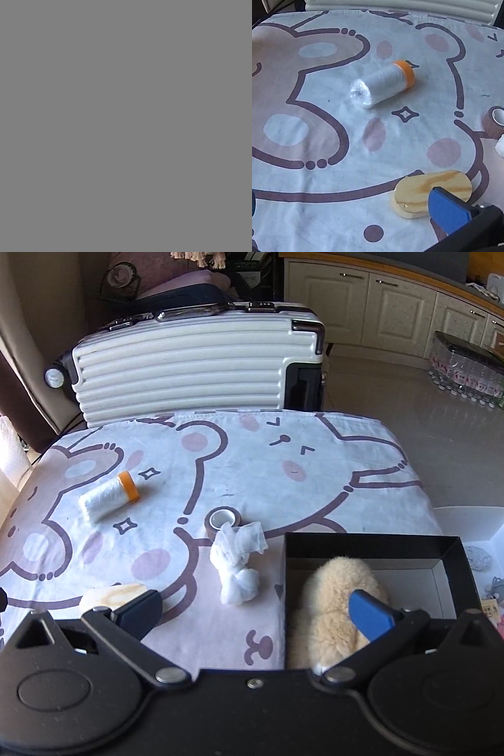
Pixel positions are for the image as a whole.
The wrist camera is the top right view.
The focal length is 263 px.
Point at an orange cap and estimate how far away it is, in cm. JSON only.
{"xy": [406, 73], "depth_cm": 35.0}
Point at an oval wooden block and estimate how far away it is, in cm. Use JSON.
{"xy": [416, 191], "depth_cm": 26.8}
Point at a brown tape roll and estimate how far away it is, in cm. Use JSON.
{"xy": [496, 120], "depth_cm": 32.8}
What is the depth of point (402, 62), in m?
0.356
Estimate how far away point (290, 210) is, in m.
0.284
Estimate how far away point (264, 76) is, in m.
0.409
